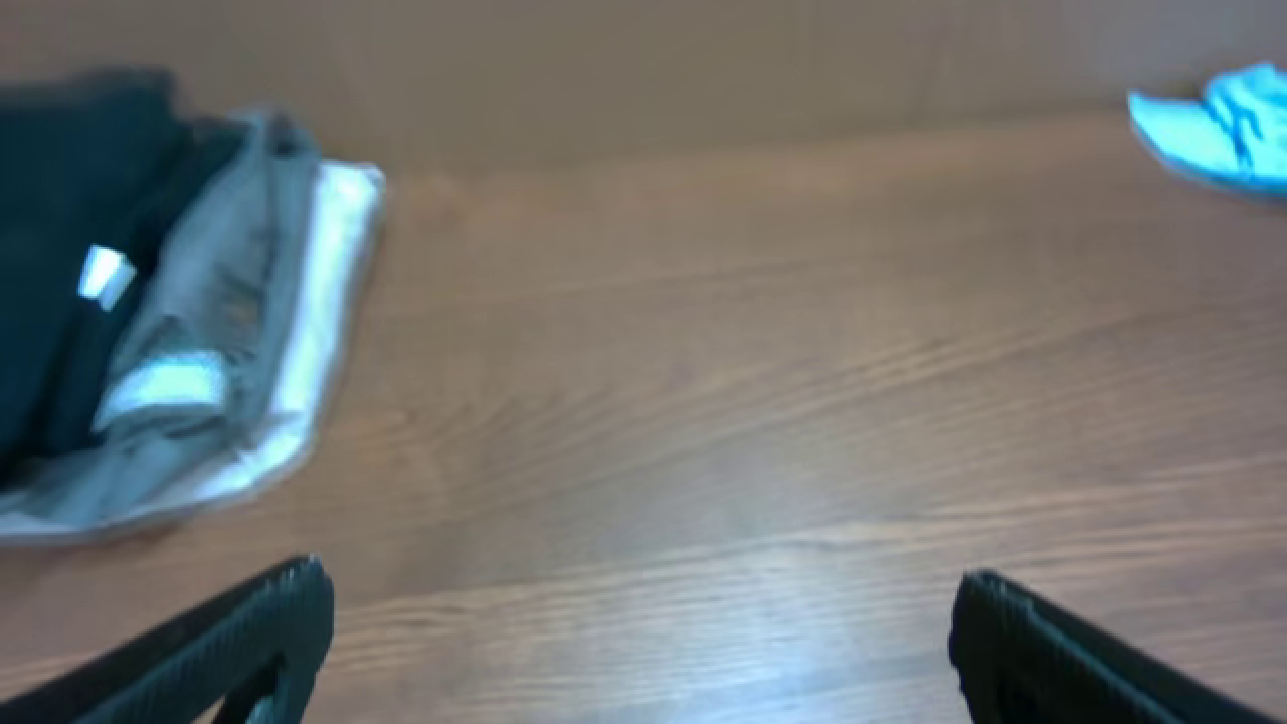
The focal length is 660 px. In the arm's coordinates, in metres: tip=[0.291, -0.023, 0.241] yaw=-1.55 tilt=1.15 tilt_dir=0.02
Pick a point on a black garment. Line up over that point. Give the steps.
Black garment: pixel (109, 163)
Where the gripper would land: below the picture
Error right in the picture ≈ -0.283 m
Error up in the picture ≈ 0.262 m
Picture right, in the arm's axes = (cos(yaw), sin(yaw)) = (cos(-1.55), sin(-1.55)) = (0.021, -1.000)
Picture up, in the arm's axes = (-sin(yaw), cos(yaw)) = (1.000, 0.021)
Move = error right × picture right + error up × picture up = -0.283 × (0.021, -1.000) + 0.262 × (1.000, 0.021) = (0.256, 0.289) m
Target = tip + move = (0.291, -0.023) + (0.256, 0.289) = (0.547, 0.266) m
Length of the move = √(0.256² + 0.289²) = 0.386 m
Lined up already (within 0.02 m)? 0.386 ≥ 0.02, so no
